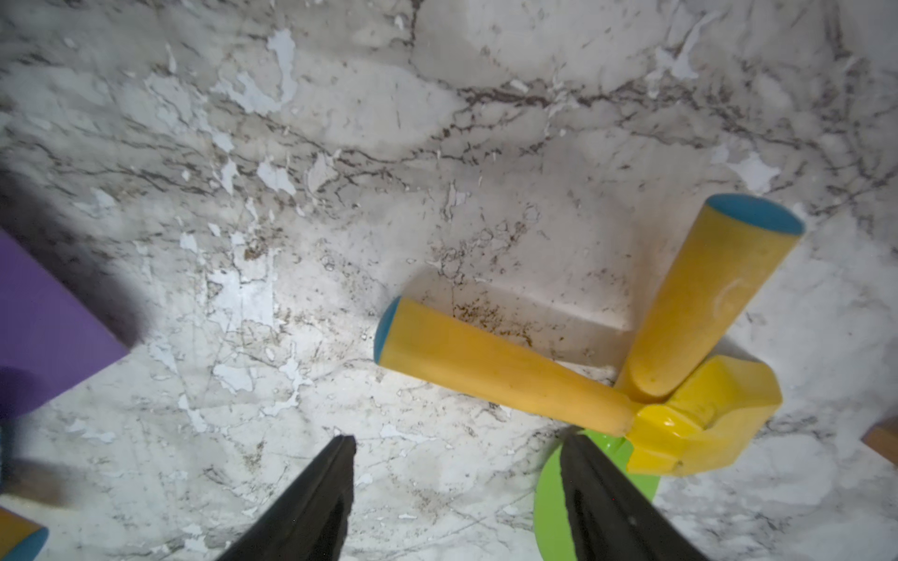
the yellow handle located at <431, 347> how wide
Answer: 2.1 cm
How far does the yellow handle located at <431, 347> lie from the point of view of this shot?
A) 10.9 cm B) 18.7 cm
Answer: A
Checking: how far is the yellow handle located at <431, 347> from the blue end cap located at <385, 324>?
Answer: 1.8 cm
